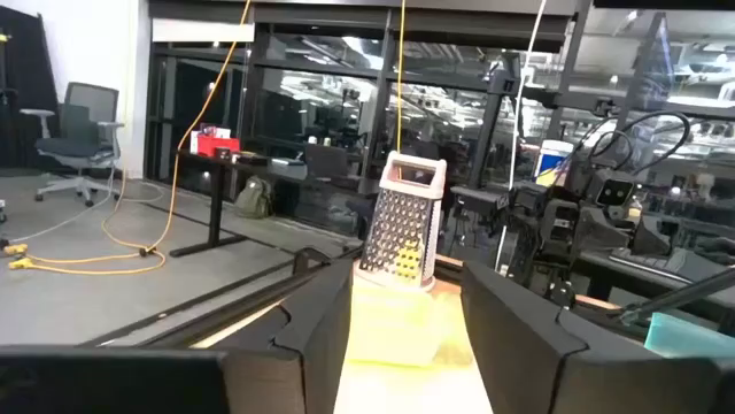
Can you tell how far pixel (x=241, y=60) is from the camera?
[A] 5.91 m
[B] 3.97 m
[B]
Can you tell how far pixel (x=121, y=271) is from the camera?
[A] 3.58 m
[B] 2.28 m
[B]
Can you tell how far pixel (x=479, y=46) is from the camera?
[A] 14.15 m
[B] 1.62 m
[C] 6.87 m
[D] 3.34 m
[D]
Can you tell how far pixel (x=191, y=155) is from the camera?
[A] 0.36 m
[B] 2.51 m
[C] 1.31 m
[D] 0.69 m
[B]
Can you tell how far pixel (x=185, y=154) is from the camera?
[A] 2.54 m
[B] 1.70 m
[A]
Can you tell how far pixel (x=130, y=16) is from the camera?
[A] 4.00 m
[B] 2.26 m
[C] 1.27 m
[A]
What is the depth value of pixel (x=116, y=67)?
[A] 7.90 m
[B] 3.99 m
[B]
